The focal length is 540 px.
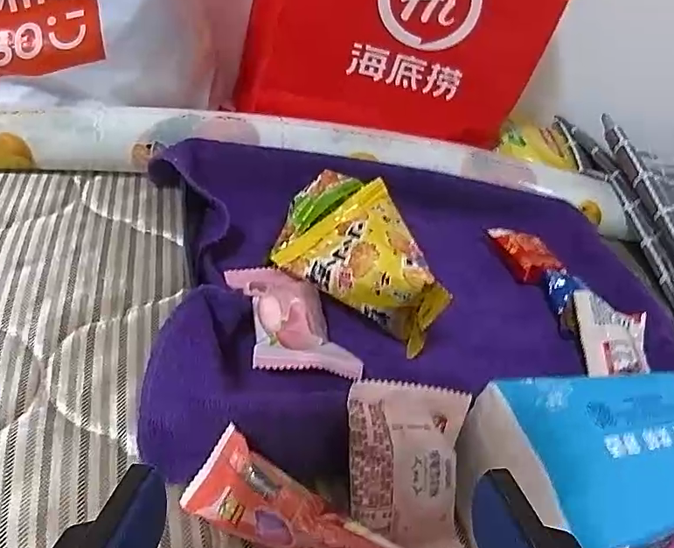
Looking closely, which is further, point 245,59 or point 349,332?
point 245,59

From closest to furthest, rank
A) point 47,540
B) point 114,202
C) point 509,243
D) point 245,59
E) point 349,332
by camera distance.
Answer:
point 47,540
point 349,332
point 114,202
point 509,243
point 245,59

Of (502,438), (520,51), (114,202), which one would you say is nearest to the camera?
(502,438)

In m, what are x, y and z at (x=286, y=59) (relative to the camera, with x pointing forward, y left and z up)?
(0.384, 0.037, 0.162)

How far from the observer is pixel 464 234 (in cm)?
39.6

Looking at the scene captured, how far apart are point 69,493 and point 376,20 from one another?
1.190ft

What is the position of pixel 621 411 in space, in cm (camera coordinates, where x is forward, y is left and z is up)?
(21.2, -12.8, -5.8)

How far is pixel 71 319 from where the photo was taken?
23.9cm

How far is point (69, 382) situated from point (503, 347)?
24.0 centimetres

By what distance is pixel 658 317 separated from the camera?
0.34 m

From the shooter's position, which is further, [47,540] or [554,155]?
[554,155]

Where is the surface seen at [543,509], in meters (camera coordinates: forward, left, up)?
(0.172, -0.076, -0.083)

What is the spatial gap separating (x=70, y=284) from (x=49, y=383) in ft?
0.21

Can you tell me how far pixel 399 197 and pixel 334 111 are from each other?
0.303ft

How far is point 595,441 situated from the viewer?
19.2 centimetres

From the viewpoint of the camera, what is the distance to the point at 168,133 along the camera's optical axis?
325 mm

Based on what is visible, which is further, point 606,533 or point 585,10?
point 585,10

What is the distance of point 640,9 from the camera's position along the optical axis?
51.1cm

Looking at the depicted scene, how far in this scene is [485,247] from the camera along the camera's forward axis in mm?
391

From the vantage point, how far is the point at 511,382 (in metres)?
0.21

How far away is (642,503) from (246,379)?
170 mm

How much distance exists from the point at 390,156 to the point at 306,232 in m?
0.14

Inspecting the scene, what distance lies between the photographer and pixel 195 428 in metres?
0.19
